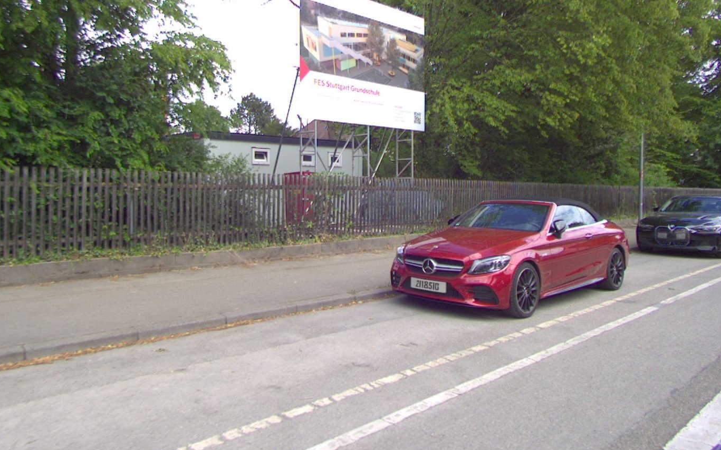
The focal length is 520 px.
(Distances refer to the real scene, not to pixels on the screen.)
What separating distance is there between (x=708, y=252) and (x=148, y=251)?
13.1m

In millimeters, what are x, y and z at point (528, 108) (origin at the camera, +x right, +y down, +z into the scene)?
(5330, -3602, 17093)

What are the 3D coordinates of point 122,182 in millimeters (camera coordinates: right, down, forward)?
(-3521, -593, 7432)

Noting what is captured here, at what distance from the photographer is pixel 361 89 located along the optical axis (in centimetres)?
1254

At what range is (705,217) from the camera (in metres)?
13.0

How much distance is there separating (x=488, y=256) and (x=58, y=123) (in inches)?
240

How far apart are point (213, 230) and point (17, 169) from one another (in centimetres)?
303

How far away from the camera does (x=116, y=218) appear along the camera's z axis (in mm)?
8386

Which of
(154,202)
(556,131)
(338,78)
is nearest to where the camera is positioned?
(154,202)

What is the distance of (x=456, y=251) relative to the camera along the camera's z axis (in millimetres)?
6522

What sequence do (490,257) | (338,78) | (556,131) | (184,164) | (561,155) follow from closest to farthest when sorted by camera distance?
(490,257) → (184,164) → (338,78) → (556,131) → (561,155)

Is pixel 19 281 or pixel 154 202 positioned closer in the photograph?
pixel 19 281

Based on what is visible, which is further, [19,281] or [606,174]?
[606,174]

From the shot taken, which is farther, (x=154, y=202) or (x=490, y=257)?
(x=154, y=202)

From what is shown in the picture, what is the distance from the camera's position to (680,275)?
984cm

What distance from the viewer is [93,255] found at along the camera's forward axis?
7217 millimetres

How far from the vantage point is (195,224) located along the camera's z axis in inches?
329

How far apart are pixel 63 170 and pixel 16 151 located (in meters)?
0.67

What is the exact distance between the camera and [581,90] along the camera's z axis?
50.2 feet

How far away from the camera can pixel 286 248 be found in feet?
31.3

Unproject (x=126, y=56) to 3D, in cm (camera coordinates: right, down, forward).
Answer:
(-385, -266, 814)

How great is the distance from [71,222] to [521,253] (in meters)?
6.00

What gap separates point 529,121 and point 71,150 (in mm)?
12892
